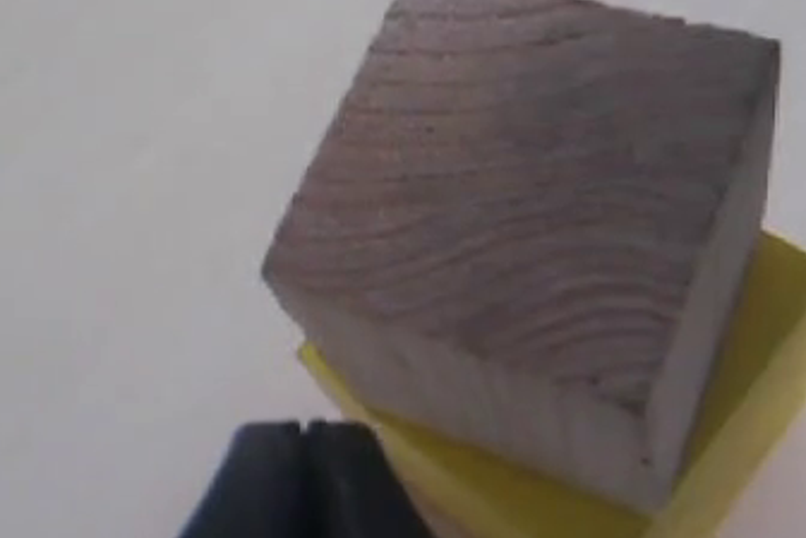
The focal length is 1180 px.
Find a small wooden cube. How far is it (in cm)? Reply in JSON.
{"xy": [516, 236], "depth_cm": 13.8}
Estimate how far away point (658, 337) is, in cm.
12.9
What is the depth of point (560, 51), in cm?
14.9
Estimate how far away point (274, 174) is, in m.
0.39
